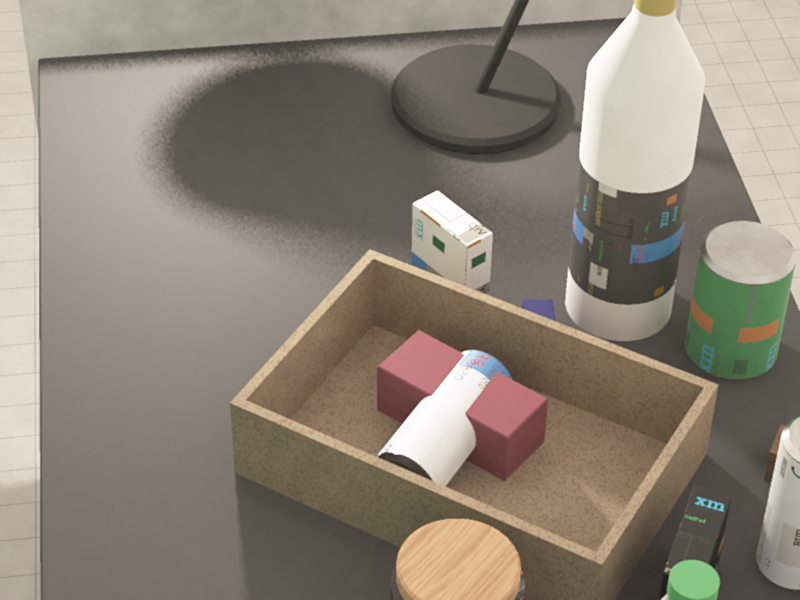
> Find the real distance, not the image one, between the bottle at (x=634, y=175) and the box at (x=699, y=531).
Approx. 0.29 metres.
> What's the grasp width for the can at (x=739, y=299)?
Approx. 0.07 metres.
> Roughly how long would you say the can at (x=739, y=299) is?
Approx. 0.13 metres.
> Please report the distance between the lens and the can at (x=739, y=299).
Approx. 1.47 metres.
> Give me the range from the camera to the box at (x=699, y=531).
Approx. 1.32 metres.
